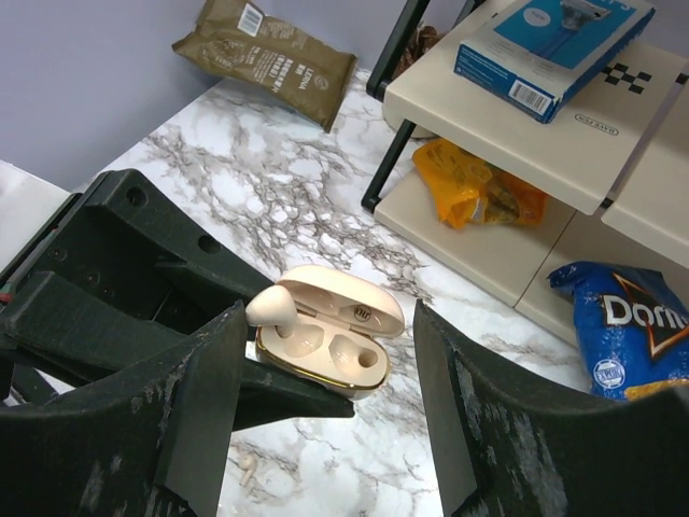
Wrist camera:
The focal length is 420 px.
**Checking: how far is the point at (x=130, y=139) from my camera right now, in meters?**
0.730 meters

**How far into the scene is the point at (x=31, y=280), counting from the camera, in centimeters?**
13.4 centimeters

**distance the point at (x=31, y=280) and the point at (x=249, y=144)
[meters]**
0.605 meters

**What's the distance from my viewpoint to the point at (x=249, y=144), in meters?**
0.702 meters

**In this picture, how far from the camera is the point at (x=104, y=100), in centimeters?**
65.9 centimeters

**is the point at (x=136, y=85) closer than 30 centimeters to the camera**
no

